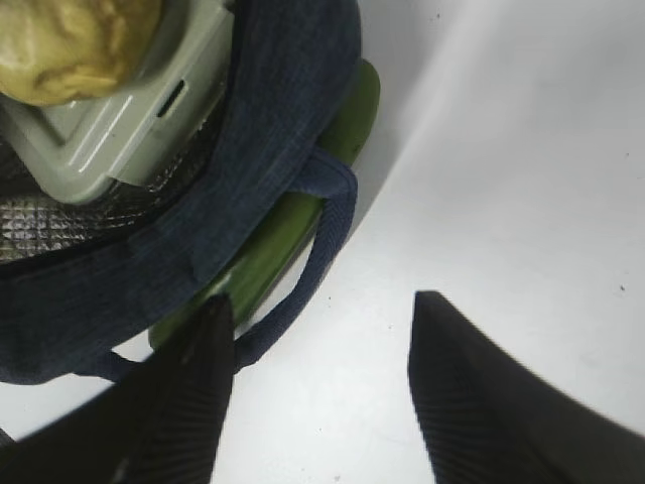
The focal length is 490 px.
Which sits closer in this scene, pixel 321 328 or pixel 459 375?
pixel 459 375

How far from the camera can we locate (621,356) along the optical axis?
0.739 feet

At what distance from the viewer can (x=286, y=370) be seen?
272 mm

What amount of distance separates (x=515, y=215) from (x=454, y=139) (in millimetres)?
47

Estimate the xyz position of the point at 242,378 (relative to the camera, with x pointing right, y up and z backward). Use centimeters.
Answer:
(-4.7, -8.8, -28.0)

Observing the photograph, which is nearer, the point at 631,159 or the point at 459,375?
the point at 459,375

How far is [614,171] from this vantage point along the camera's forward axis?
22.6 cm

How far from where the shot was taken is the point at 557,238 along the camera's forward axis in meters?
0.233

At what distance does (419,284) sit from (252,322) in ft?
0.303

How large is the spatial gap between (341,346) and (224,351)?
0.162m

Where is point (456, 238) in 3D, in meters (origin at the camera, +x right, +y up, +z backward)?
(0.065, -0.007, -0.246)

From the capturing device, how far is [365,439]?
0.851 feet

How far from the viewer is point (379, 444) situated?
0.257m

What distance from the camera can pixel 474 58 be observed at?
24.3cm

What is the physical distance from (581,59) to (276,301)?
191mm

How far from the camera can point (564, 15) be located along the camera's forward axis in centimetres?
23.2

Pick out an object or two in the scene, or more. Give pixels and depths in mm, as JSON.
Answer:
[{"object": "strap", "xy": [323, 233], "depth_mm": 244}]

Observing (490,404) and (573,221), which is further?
(573,221)
